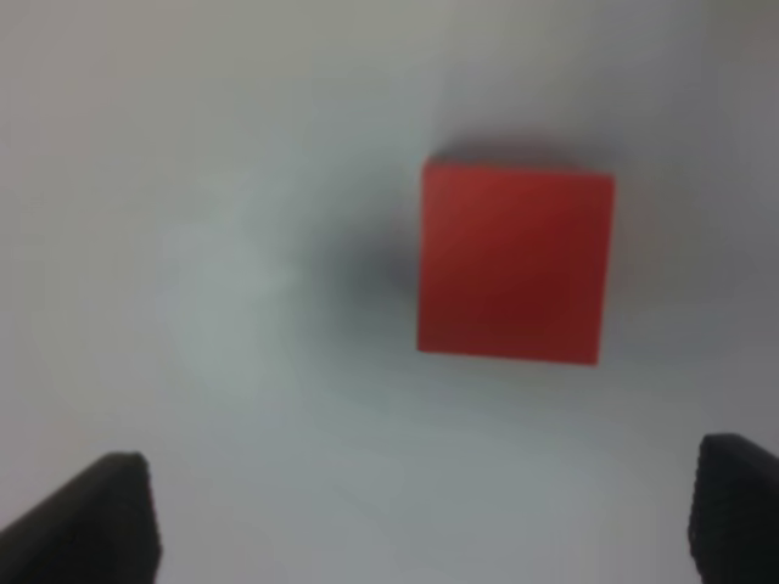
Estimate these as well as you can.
distance from fingertips to the red cube at (x=514, y=260) ... 2.1 in
